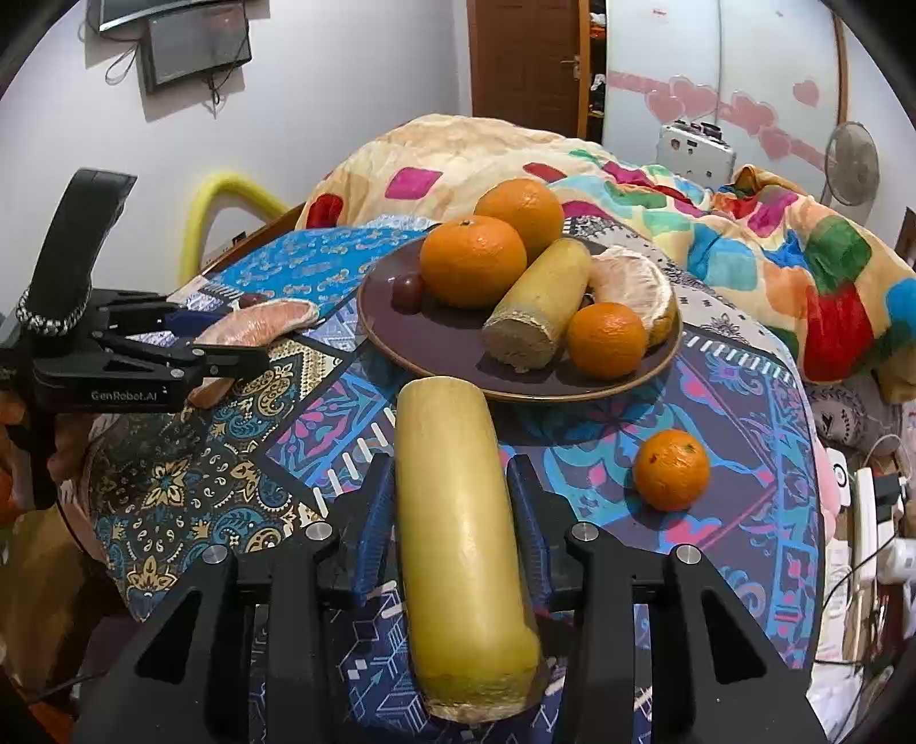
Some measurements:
A curtain drawn sideways across the camera's view hides the large orange at pixel (472, 259) sooner than the small orange at pixel (672, 463). Was it drawn from the right or left?
a) right
b) left
-> b
With focus locked on the small orange at pixel (672, 463), does the large orange at pixel (472, 259) sit in front of the focus or behind the focus?
a) in front of the focus
b) behind the focus
-> b
If y counts upward from the bottom of the image, does max(y of the small orange at pixel (672, 463), y of the large orange at pixel (472, 259)) equal the y of the small orange at pixel (672, 463)?
a) no
b) yes
-> a
Towing the large orange at pixel (472, 259) and the small orange at pixel (672, 463) away from the lens together, is the large orange at pixel (472, 259) the trailing one?
a) yes
b) no
-> b
If you rotated the image a half turn, which side of the small orange at pixel (672, 463) would the large orange at pixel (472, 259) be on, left or right?
a) left
b) right
-> b
Suppose the robot's fingers can barely span the small orange at pixel (672, 463). Would they span the large orange at pixel (472, 259)?
a) yes
b) no
-> b
